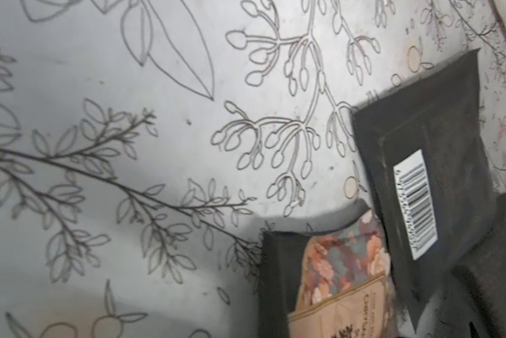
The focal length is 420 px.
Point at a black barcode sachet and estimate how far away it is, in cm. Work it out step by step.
Location: (417, 177)
Edge pixels: (406, 158), (425, 252)
Apparent span = sqrt((425 - 406)^2 + (252 - 158)^2) = 96 px
Real span: about 3.6 cm
Depth = focal length * real span / apparent span = 420 * 3.6 / 96 = 15.8 cm
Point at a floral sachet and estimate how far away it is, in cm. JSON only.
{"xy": [333, 325], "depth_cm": 12.3}
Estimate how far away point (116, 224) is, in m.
0.085
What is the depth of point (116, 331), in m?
0.087
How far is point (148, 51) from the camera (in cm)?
8.7
